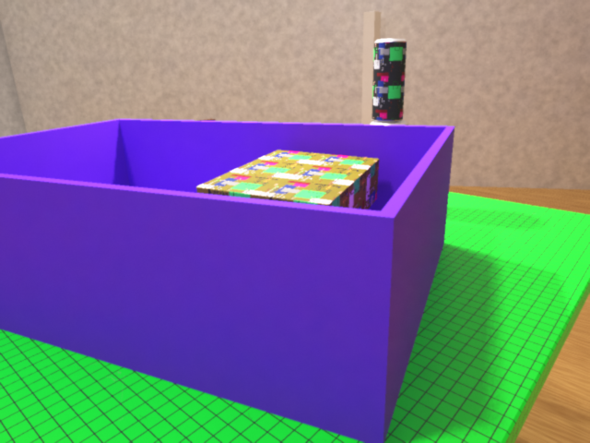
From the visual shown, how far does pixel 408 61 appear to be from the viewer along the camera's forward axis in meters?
3.63

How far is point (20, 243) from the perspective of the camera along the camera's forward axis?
400 millimetres

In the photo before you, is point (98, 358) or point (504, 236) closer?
point (98, 358)

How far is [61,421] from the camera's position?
1.111 feet

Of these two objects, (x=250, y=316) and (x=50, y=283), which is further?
(x=50, y=283)

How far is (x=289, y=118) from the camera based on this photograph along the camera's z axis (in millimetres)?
4011

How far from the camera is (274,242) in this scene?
0.29m

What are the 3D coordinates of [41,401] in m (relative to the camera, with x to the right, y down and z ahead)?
(-0.210, 0.148, 0.360)

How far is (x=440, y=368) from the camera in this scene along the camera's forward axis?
1.256 feet

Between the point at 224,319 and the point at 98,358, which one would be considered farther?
the point at 98,358

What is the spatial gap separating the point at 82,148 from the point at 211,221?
0.55 metres

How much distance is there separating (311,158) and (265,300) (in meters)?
0.35

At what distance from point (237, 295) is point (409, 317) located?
0.15 m

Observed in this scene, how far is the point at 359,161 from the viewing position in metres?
0.60

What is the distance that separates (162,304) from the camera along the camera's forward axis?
34.9 cm

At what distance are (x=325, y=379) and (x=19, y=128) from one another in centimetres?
532.9

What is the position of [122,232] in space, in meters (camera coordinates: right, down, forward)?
(-0.135, 0.008, 0.341)
